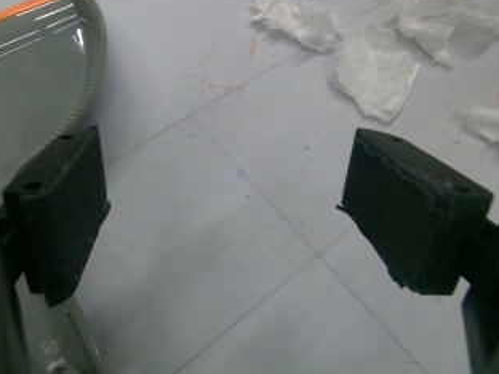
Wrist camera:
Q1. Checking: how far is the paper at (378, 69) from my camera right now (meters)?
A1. 0.190 meters

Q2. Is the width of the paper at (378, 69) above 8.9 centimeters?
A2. nope

